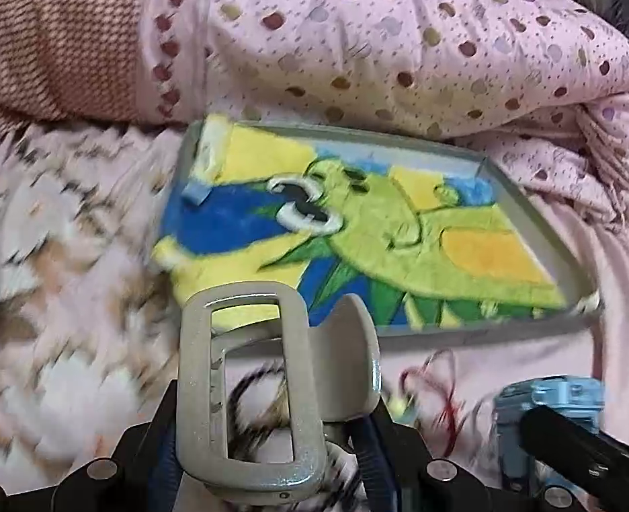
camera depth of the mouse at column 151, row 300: Not in this picture
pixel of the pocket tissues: No pocket tissues in this image
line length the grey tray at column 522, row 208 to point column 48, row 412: 0.458 m
